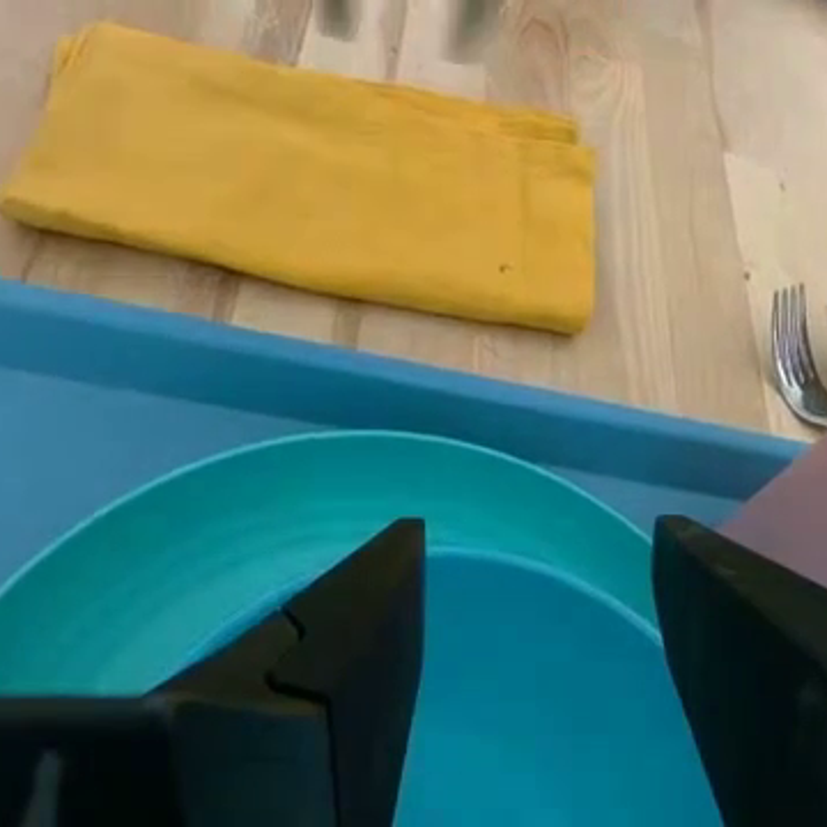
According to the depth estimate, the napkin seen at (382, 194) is 0.320 m from the camera.
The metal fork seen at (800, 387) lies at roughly 0.347 m from the camera.
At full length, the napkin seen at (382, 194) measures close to 0.229 m.
